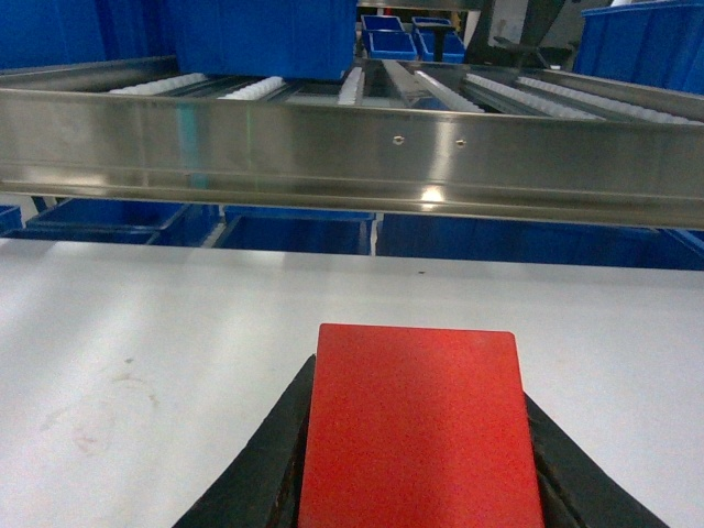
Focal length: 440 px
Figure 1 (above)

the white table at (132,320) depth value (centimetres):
42.8
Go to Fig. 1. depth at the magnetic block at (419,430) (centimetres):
6.9
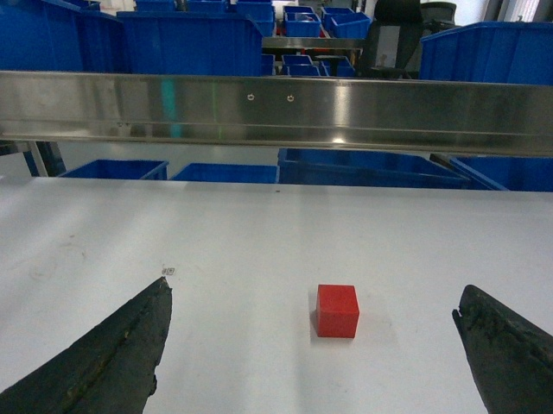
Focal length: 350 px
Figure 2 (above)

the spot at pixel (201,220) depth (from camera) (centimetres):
50.5
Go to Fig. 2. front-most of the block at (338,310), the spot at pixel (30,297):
block at (338,310)
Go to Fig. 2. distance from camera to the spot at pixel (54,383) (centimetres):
6.2
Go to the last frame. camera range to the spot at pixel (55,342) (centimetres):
32.1
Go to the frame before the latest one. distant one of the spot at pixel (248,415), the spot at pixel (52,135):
spot at pixel (52,135)
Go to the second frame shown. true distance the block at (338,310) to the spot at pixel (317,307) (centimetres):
3.0
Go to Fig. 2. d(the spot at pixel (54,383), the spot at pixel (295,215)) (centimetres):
46.8
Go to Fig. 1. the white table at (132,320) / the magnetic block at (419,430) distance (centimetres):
42.7
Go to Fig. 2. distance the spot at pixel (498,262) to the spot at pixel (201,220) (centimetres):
40.4
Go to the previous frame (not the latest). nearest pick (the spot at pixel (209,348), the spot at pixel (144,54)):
spot at pixel (209,348)
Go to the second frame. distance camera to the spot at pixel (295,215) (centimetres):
52.5
